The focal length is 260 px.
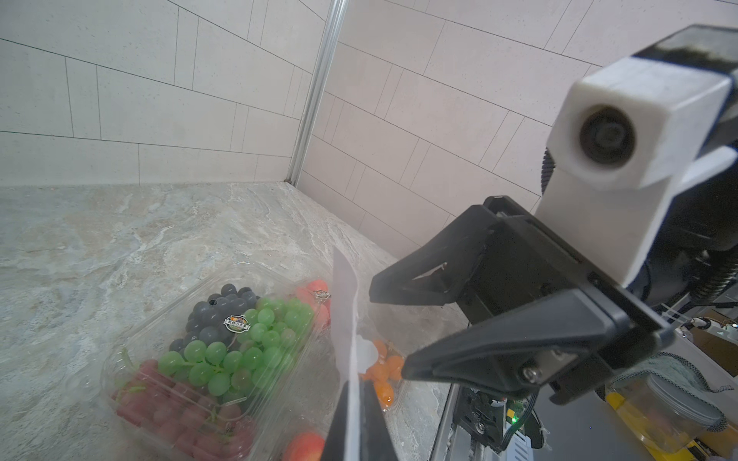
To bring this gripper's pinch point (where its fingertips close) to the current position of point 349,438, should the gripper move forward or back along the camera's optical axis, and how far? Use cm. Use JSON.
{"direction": "back", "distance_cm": 3.0}

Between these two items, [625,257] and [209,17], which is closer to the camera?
[625,257]

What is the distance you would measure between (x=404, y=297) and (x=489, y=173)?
23.04 inches

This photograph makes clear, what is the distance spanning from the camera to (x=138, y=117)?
51.1 cm

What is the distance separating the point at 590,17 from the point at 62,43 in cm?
89.9

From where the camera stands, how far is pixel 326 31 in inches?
28.61

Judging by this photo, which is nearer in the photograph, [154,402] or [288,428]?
[154,402]

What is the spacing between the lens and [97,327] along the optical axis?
0.282m

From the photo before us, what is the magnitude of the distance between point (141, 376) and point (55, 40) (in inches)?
19.87

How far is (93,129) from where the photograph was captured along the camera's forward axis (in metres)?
0.470

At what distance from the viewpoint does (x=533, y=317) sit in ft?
0.346

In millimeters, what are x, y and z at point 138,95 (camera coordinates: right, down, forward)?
(-420, -263, 493)

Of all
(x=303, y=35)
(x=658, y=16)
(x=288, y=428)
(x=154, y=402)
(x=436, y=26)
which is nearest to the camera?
(x=154, y=402)

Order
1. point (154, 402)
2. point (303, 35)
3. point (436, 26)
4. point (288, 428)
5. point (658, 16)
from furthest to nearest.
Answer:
point (303, 35) > point (436, 26) > point (658, 16) > point (288, 428) > point (154, 402)

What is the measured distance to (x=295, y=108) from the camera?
79.0 cm

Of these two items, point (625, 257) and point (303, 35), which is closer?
point (625, 257)

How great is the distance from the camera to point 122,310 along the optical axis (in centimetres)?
30.7

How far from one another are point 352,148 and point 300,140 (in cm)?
19.1

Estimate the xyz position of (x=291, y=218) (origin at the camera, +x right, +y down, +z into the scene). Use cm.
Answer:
(-17.5, -5.7, 66.7)

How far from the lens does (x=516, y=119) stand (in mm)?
580

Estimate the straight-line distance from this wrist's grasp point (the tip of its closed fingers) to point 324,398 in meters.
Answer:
0.258

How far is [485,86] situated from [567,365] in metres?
0.653

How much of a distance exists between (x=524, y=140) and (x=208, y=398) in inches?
27.82

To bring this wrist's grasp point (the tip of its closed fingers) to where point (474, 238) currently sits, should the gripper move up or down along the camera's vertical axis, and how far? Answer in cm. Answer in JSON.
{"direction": "up", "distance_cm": 5.2}

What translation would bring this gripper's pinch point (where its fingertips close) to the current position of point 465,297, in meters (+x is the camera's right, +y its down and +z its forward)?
(0.071, -0.016, 0.076)

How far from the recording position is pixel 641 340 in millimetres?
102

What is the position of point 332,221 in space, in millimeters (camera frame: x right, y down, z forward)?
(-76, -56, 756)
